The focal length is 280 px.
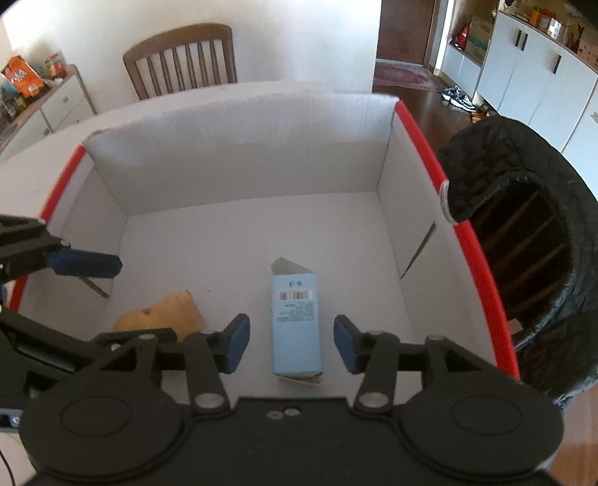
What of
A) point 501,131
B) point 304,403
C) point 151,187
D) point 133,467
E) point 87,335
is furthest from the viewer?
point 501,131

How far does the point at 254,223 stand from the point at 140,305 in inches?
5.09

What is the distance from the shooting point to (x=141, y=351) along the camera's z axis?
7.4cm

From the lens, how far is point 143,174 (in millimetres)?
225

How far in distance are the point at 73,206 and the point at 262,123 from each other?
0.559 feet

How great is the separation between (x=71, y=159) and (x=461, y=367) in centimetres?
28.9

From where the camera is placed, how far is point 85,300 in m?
0.187

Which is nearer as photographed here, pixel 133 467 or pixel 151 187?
pixel 133 467

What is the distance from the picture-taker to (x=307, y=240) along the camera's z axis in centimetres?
24.4

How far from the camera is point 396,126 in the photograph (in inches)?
7.42

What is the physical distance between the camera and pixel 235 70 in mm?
865

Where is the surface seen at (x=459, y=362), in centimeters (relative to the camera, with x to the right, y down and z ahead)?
(5.1, 3.3, 7.0)

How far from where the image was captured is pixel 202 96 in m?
0.404

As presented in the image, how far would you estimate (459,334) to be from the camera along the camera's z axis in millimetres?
126

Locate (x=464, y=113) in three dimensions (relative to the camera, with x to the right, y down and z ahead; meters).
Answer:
(1.396, -1.161, 1.734)

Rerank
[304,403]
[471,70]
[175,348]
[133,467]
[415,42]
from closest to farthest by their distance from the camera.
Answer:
[133,467] → [304,403] → [175,348] → [471,70] → [415,42]

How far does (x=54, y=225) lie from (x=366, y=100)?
25.5 centimetres

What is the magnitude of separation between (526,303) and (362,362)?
492 mm

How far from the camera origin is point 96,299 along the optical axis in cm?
20.3

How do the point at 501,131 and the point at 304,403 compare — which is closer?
the point at 304,403

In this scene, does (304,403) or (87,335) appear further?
(87,335)

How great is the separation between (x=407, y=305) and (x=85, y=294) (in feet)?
0.878

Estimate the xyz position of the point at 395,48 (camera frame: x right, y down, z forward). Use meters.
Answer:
(1.007, -2.041, 2.031)
